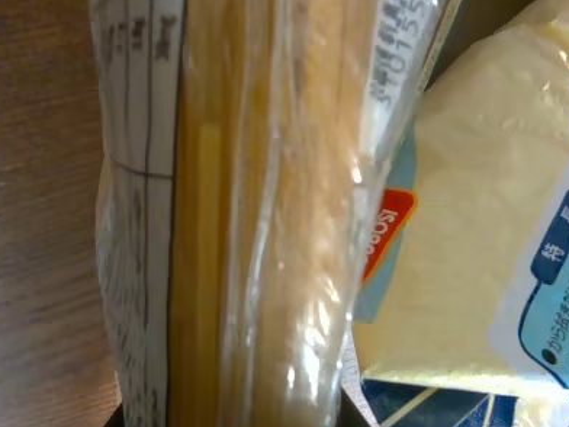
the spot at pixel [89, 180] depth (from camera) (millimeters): 120
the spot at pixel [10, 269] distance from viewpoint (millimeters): 122
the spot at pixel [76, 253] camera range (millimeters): 127
